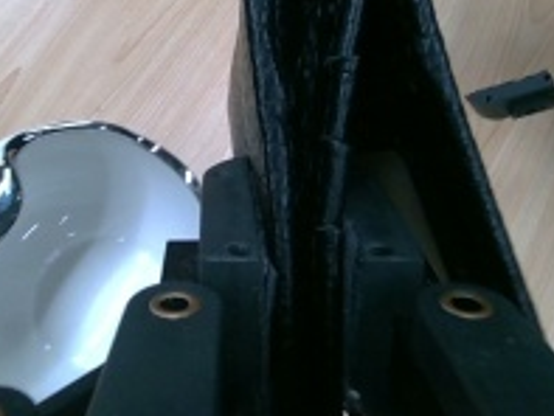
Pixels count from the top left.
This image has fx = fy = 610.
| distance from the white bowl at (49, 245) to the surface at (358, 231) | 258 millimeters |
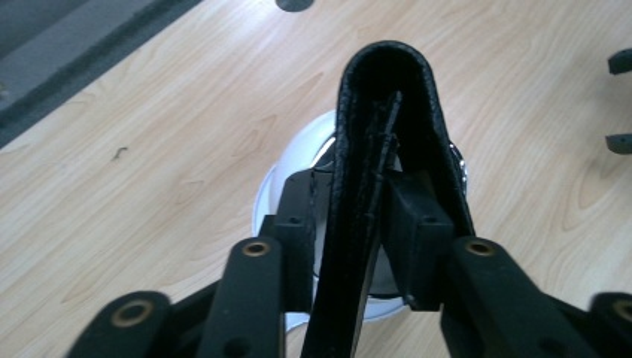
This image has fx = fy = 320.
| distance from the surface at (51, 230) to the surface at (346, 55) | 342 millimeters |
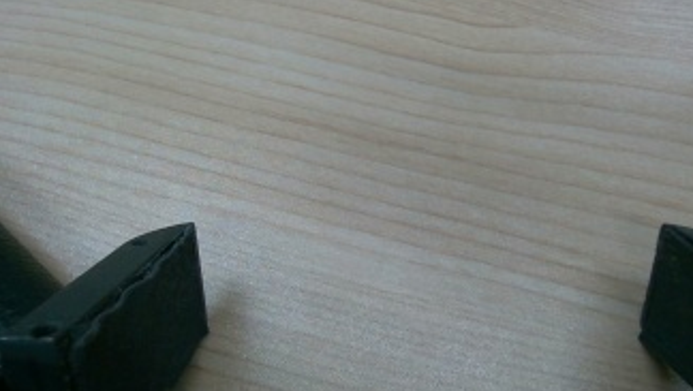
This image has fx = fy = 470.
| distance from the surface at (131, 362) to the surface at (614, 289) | 91 millimeters |
